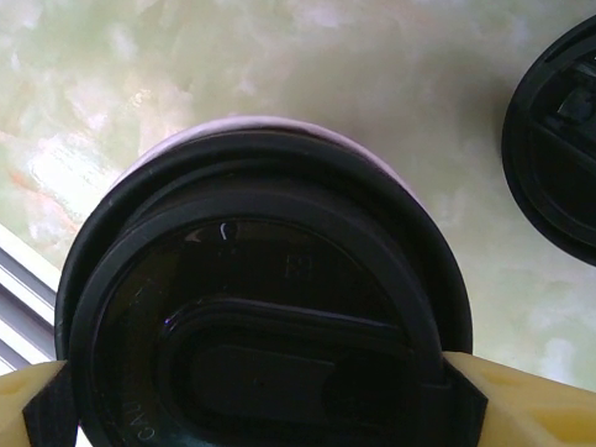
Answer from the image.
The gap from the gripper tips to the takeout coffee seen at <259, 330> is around 1.3 cm.
